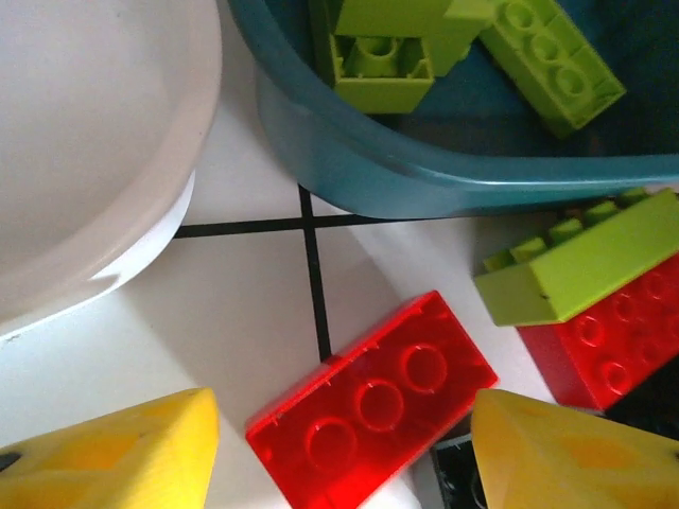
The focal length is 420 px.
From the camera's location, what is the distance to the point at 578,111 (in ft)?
0.520

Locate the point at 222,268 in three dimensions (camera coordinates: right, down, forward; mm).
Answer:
(-35, 4, 129)

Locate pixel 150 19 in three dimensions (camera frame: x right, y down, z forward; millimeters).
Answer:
(-54, -68, 120)

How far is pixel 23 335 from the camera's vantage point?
11.3 centimetres

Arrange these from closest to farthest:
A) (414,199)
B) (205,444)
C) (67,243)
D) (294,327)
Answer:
1. (67,243)
2. (205,444)
3. (414,199)
4. (294,327)

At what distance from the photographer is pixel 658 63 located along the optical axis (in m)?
0.152

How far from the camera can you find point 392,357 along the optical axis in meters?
0.114

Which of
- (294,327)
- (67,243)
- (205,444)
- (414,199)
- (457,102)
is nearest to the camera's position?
(67,243)

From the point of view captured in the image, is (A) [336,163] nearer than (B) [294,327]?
Yes

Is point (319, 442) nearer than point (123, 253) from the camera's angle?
No

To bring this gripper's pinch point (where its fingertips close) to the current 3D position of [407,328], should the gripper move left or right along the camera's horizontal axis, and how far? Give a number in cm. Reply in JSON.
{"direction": "right", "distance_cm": 1.8}

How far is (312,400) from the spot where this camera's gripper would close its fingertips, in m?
0.015

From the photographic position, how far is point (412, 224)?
147 millimetres

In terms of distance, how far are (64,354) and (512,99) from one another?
177 millimetres

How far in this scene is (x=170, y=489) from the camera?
71 millimetres

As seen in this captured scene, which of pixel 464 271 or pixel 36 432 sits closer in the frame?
pixel 36 432

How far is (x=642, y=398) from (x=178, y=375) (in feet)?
0.489

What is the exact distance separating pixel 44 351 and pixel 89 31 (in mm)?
99

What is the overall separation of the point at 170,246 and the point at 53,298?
6.7cm

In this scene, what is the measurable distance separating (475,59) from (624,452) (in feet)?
0.481

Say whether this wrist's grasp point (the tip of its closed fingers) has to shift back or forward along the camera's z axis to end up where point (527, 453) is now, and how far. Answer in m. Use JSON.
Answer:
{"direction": "back", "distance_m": 0.027}

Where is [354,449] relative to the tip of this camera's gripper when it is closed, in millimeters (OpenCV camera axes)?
(3, 15, 12)

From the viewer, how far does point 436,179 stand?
3.11 inches

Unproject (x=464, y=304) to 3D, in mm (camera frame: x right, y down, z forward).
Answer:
(44, 17, 145)

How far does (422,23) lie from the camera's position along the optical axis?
4.84 inches

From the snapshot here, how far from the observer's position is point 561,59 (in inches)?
6.30

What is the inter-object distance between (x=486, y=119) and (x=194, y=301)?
0.407 feet
